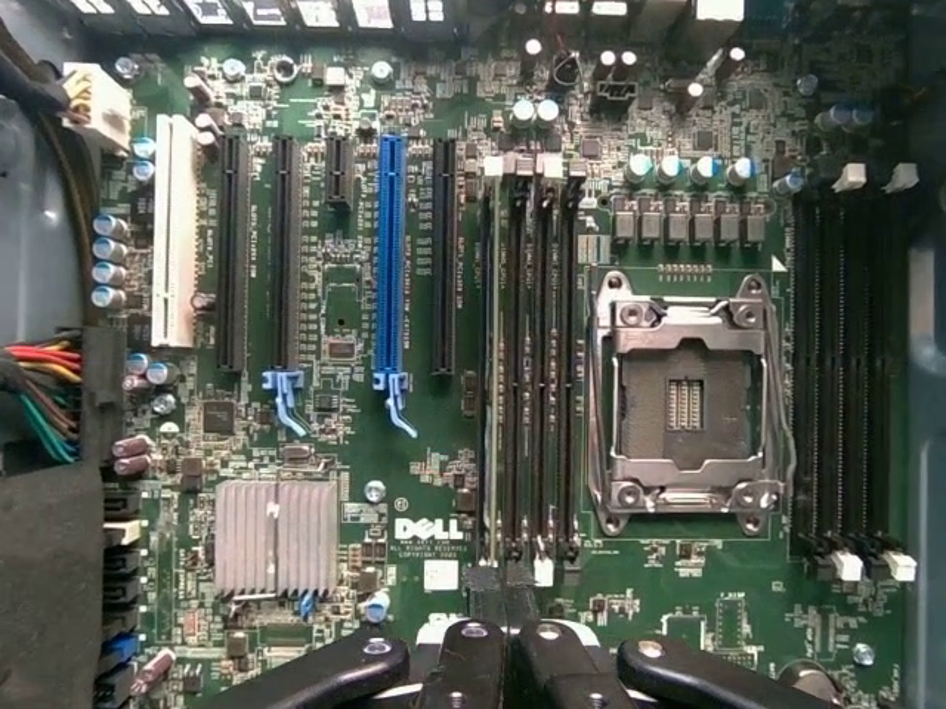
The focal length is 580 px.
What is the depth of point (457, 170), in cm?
23.2
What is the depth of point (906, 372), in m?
0.234
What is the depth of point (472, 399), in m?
0.231
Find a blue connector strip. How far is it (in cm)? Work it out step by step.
Position in the image: (389, 380)
Edges: (382, 136), (396, 425)
Apparent span = √((396 - 382)² + (425 - 136)²) = 289 px
Physical span ≈ 11.0 cm
Depth = focal length × physical span / apparent span = 580 × 11.0 / 289 = 22.1 cm
